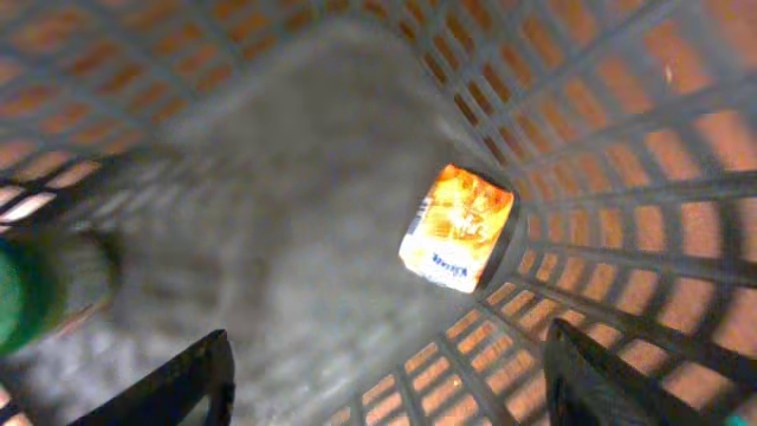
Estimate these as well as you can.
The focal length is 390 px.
**Question:** Width across the orange packet, please.
A: 6cm
B: 3cm
**Answer:** A

**Question:** Estimate the distance between the camera and the basket.
A: 17cm
B: 37cm
**Answer:** A

